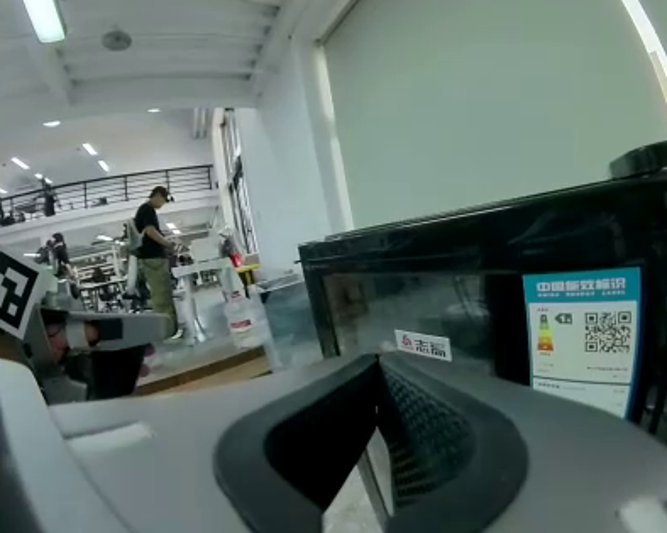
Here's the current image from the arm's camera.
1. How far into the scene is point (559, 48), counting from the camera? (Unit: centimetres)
45.7 centimetres
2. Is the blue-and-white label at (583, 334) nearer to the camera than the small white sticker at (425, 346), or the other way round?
the blue-and-white label
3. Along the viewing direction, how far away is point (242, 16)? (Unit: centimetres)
143.2 centimetres
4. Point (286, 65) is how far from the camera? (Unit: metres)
1.737 metres
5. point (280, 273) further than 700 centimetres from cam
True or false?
false
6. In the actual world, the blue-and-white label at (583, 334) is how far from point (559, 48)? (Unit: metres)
1.032 metres
